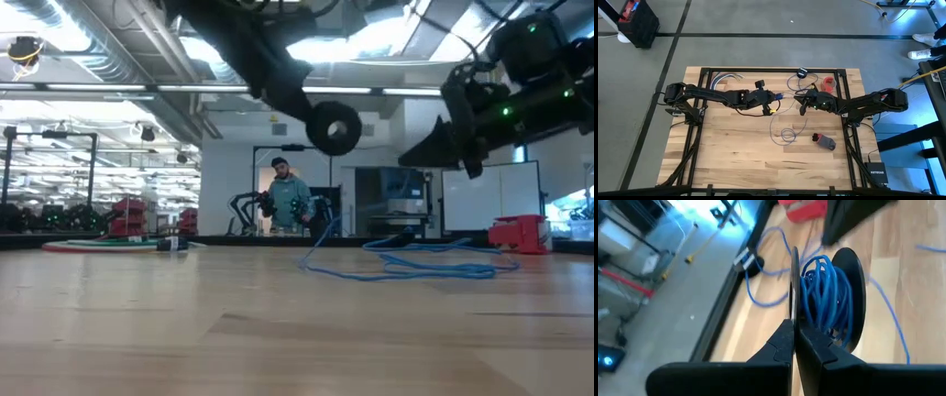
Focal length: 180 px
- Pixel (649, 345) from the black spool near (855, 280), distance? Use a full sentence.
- Going straight from pixel (649, 345) to the black spool near (855, 280) covers 2.56 metres.
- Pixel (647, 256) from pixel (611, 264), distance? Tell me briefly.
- Going straight from pixel (647, 256) to pixel (611, 264) covers 0.57 metres.
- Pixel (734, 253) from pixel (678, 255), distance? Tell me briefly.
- Going straight from pixel (734, 253) to pixel (678, 255) covers 1.42 metres.
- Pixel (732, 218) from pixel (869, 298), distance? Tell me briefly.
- Going straight from pixel (732, 218) to pixel (869, 298) covers 2.92 metres.
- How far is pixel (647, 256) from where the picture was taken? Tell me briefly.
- The depth of pixel (647, 256) is 3.36 metres.
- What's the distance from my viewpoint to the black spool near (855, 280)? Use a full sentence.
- The distance from the camera to the black spool near (855, 280) is 0.11 metres.
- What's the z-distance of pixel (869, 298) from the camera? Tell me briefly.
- From the lens, pixel (869, 298) is about 0.27 metres away.
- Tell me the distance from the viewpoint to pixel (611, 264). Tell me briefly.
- By my estimate, pixel (611, 264) is 3.18 metres from the camera.
